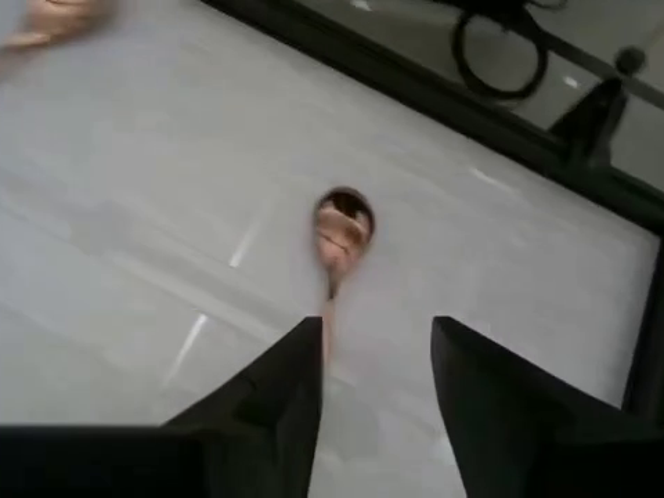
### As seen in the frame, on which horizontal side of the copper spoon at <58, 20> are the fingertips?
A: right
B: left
A

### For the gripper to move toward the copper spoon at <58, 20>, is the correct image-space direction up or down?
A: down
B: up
B

